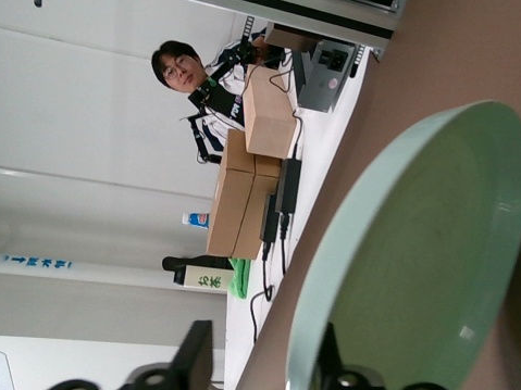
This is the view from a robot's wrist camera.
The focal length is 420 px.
* **the green plate near (408, 276) vertical alignment error from the gripper axis, hand camera:** Up 0.018 m.
* **forward gap from the fingertips along the tool axis to the green plate near (408, 276):** 0.031 m.
* **lateral correction for the green plate near (408, 276):** Right.
